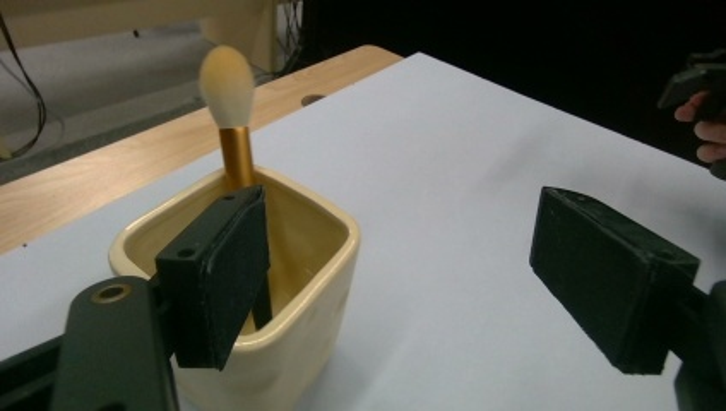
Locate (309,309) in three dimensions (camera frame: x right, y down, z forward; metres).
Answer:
(-0.020, 0.040, 0.143)

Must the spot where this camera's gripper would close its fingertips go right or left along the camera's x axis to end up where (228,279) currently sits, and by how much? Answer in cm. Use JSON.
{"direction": "left", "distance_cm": 3.8}

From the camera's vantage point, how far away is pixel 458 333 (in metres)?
0.267

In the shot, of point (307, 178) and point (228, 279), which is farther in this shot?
point (307, 178)

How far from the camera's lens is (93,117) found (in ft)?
4.908

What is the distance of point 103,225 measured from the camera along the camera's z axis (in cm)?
28.5

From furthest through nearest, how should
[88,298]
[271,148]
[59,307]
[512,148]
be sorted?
[512,148] → [271,148] → [59,307] → [88,298]

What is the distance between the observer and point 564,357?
26.6 cm

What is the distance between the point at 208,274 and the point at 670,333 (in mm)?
85

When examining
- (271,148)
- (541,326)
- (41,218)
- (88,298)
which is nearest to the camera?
(88,298)

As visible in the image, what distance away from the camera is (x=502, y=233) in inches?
13.77

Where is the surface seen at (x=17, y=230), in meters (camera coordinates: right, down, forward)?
(-0.272, 0.020, 0.291)

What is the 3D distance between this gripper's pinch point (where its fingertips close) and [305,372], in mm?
115

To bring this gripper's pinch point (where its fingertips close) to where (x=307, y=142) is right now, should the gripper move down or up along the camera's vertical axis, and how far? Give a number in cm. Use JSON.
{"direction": "up", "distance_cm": 7.4}

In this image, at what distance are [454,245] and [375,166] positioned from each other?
0.396ft

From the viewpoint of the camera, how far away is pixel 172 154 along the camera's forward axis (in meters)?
0.390

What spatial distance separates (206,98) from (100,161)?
0.272 meters

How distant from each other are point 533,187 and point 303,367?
0.335 m

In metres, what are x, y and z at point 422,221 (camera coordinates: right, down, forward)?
(0.056, 0.016, 0.344)

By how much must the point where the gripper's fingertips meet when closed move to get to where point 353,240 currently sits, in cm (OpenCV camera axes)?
(-1.4, 0.9, 5.4)

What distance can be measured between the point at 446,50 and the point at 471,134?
2.569ft

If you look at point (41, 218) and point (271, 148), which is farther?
point (271, 148)

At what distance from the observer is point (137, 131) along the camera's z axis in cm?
146.9

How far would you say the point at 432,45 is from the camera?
3.843 ft

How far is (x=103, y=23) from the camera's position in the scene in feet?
4.174

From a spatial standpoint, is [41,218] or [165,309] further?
[41,218]

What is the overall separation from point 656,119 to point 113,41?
2.410m
